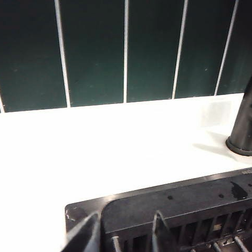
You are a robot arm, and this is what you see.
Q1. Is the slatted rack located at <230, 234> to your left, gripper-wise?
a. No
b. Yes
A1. a. No

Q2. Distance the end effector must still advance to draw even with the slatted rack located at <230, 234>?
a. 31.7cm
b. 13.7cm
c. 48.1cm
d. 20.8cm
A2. b. 13.7cm

